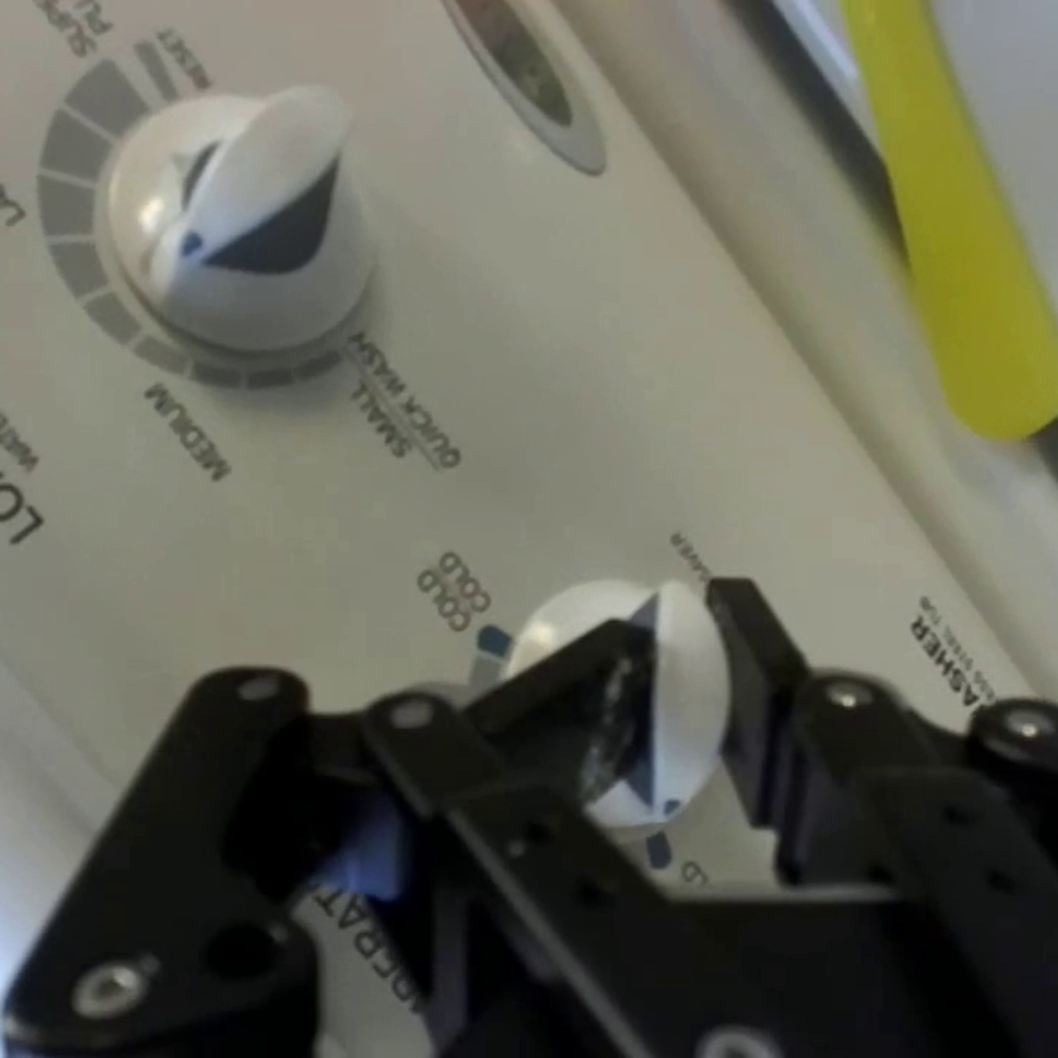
<question>Tell me if the round white load-size knob at (229, 207) would slide into a 0.018 m opening without touching the sides. Yes or no?</question>
<answer>No</answer>
<question>Which sits further from the lens, the round white load-size knob at (229, 207) or the yellow utensil?</question>
<answer>The yellow utensil is the farther one.</answer>
